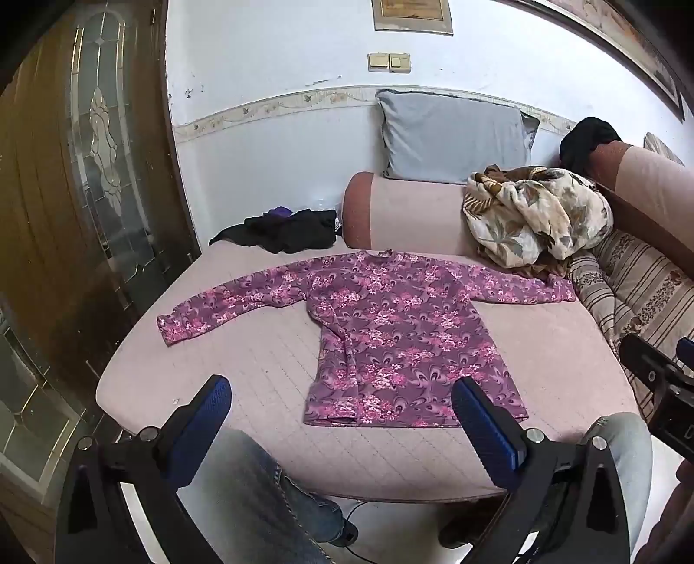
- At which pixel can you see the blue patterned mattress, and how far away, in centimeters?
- I can't find the blue patterned mattress in this picture.
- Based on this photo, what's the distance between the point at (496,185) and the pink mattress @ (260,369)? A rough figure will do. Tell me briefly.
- Roughly 84 cm.
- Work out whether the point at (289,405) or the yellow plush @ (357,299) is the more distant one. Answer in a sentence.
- I can't tell, because I don't see any yellow plush.
